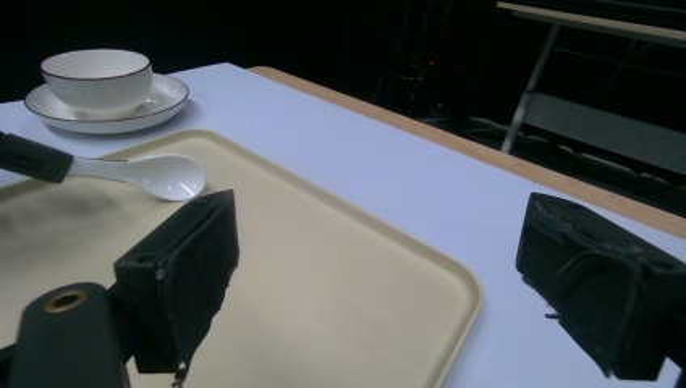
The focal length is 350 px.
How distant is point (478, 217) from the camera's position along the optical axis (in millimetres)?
359

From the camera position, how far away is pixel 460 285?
0.277m

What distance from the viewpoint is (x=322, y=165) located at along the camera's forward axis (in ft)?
1.352

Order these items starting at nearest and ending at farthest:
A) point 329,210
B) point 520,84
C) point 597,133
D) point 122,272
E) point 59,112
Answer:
point 122,272, point 329,210, point 59,112, point 597,133, point 520,84

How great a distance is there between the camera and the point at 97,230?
290 mm

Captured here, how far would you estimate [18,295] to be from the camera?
23.5cm

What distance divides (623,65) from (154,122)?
191.7 centimetres

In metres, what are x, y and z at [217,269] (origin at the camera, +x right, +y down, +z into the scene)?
(-0.029, 0.017, 0.082)

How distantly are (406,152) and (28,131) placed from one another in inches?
17.88

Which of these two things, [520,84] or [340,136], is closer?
[340,136]

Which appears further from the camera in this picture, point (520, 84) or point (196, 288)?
point (520, 84)

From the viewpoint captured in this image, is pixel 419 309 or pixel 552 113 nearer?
pixel 419 309

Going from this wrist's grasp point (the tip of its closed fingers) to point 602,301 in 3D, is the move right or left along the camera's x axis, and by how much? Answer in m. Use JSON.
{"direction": "right", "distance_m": 0.040}

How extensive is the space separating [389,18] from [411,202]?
1594 mm

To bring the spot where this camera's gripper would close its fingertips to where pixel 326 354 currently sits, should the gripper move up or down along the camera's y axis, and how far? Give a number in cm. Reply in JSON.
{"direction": "down", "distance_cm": 9.3}

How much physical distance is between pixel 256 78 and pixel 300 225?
1.345 feet

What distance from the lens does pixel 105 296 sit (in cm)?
6.1

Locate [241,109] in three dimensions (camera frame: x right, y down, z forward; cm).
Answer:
(-14.7, -12.7, 51.8)

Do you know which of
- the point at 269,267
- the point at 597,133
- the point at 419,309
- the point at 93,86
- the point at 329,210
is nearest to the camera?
the point at 419,309

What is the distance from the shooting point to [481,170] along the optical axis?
439 millimetres

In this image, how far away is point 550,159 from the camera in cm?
182.7

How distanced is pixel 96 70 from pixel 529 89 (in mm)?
1603

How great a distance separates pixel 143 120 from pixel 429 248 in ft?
1.182

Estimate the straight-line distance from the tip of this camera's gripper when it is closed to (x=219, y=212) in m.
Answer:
0.048

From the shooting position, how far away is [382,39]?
175.9 centimetres

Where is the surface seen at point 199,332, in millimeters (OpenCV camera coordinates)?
(-30, 29, 75)

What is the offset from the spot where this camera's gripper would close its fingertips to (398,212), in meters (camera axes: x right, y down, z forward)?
(0.048, 0.009, 0.241)
